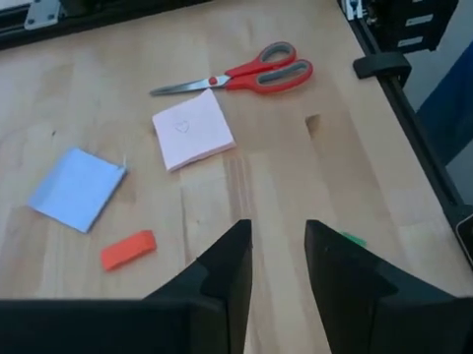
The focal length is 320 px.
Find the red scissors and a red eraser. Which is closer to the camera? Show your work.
Red scissors: pixel (264, 77), depth ≈ 36.8 cm
Red eraser: pixel (137, 245), depth ≈ 29.2 cm
Comparison: 29.2 < 36.8
Answer: red eraser
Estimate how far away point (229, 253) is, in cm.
7.9
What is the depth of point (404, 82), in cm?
36.8
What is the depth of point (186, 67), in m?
0.41
